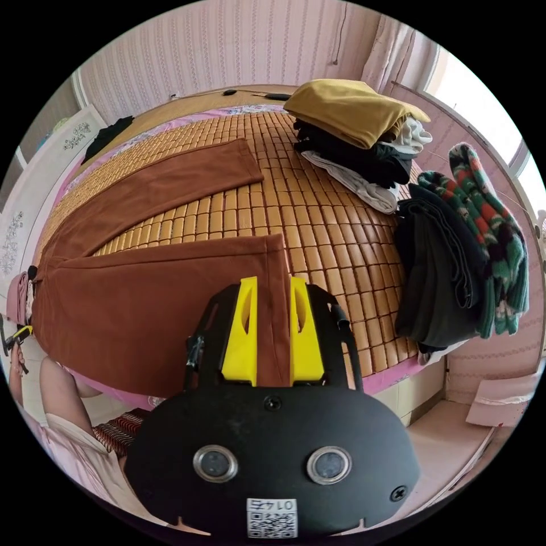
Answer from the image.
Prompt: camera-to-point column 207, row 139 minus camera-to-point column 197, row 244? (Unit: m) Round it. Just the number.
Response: 0.12

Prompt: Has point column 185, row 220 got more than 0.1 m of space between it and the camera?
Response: Yep

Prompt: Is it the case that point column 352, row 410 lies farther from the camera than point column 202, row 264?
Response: Nope

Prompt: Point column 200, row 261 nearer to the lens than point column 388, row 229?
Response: Yep

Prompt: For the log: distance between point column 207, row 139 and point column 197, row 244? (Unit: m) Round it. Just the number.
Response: 0.38

